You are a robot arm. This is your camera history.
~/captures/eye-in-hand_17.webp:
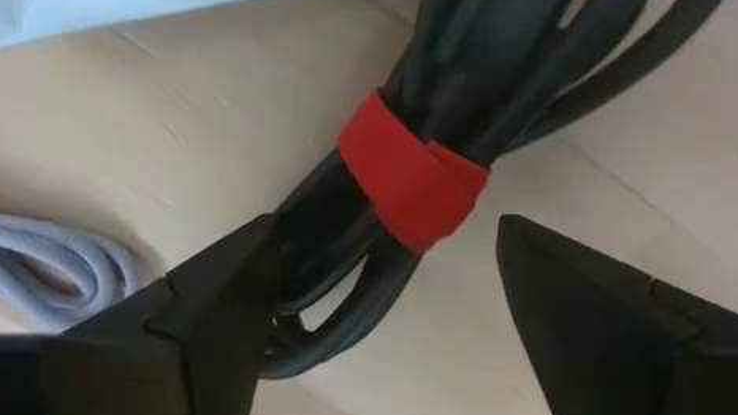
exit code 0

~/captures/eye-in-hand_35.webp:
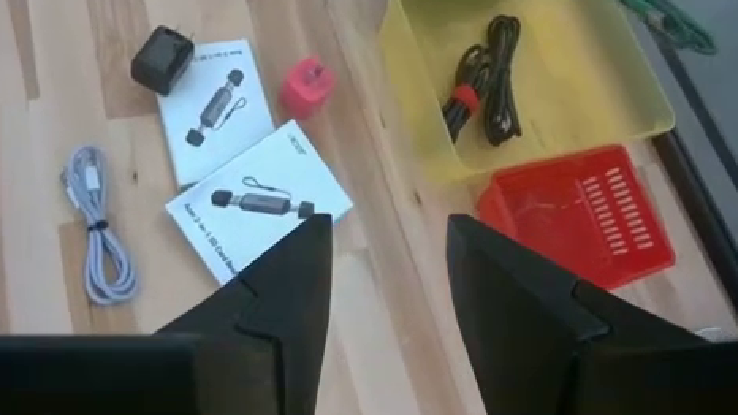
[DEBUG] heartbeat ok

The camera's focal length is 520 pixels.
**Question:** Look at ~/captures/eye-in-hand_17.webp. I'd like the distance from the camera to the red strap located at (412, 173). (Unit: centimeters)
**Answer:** It's roughly 8.7 centimetres from the lens.

